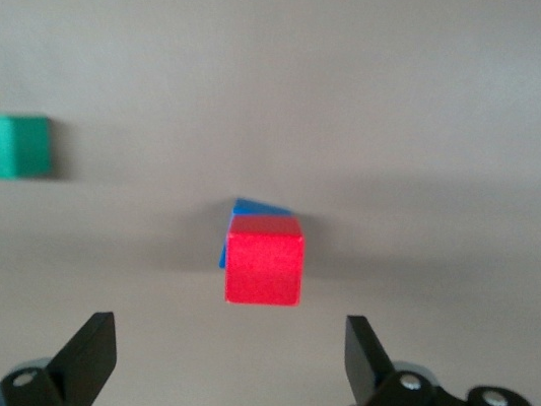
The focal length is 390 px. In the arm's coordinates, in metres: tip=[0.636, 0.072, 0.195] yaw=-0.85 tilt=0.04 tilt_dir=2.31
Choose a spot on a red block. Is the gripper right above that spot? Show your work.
Red block: at (265, 246)
Spot straight below the gripper: (249, 252)
Offset right in the image ≈ 0.011 m
Offset up in the image ≈ 0.004 m
Image right, in the arm's axes = (cos(yaw), sin(yaw)) = (cos(-0.85), sin(-0.85)) = (0.660, -0.751)
Image up, in the arm's axes = (-sin(yaw), cos(yaw)) = (0.751, 0.660)
Move = offset right × image right + offset up × image up = 0.011 × (0.660, -0.751) + 0.004 × (0.751, 0.660) = (0.010, -0.006) m
Target = tip + move = (0.636, 0.072) + (0.010, -0.006) = (0.646, 0.066) m
Length of the move = √(0.010² + (-0.006)²) = 0.012 m
Lined up (within 0.02 m)? 0.012 < 0.02, so yes
